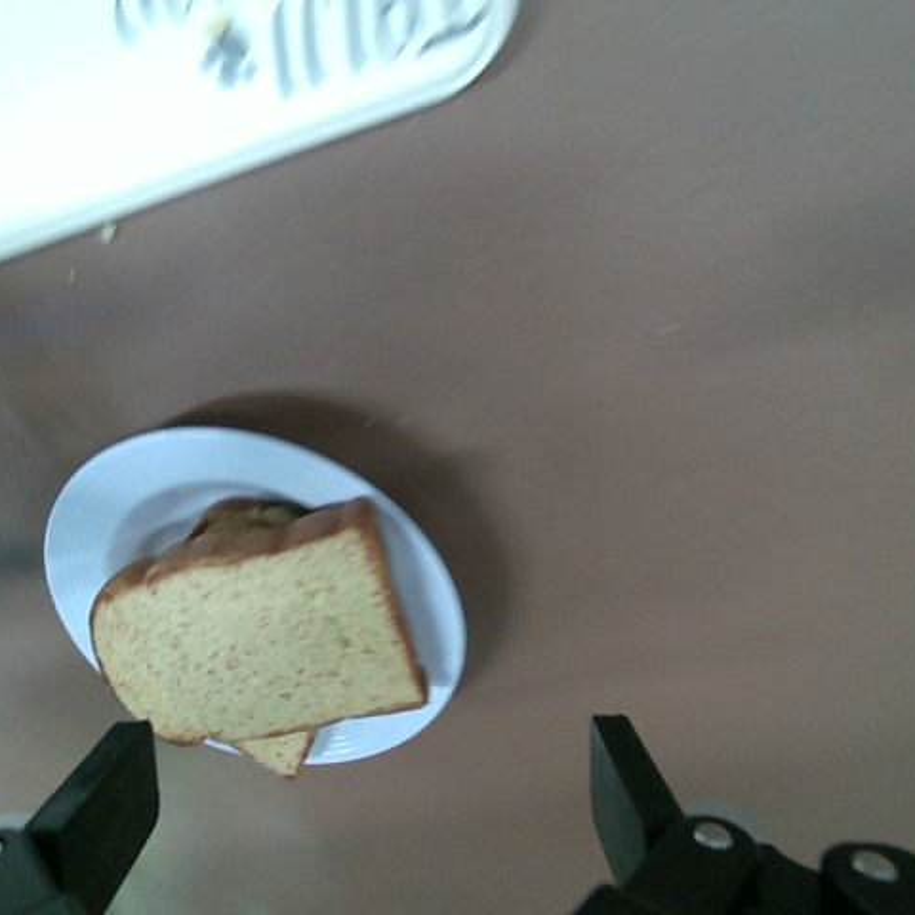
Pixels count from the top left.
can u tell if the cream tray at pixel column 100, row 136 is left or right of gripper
left

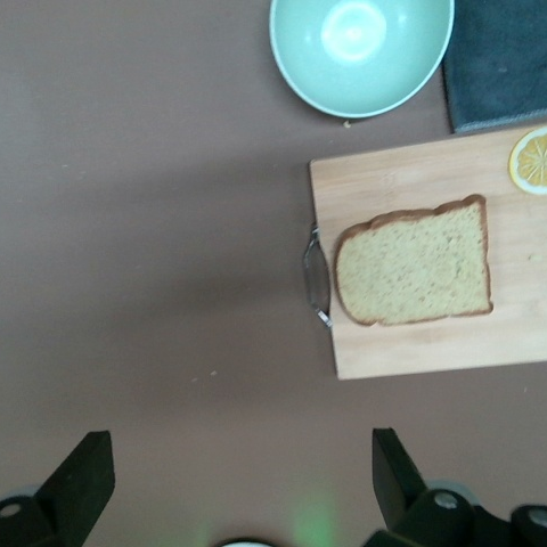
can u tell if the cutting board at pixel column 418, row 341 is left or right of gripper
right

